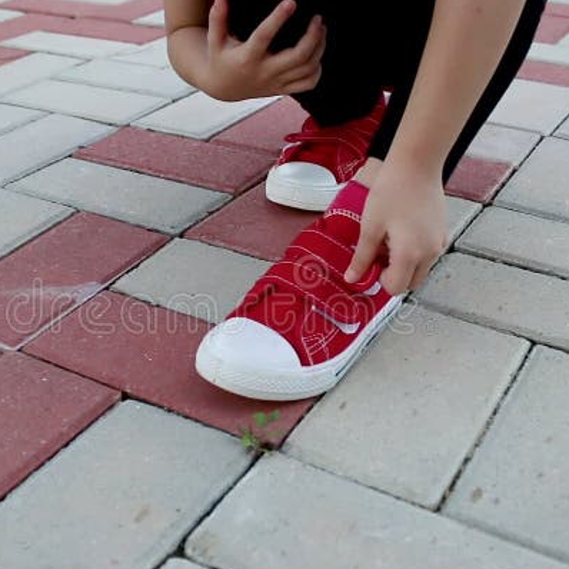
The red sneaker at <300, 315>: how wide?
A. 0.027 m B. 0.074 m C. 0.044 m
B
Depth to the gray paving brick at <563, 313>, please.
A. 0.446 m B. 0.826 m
B
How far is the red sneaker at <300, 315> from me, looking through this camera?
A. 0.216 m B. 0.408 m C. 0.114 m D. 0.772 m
D
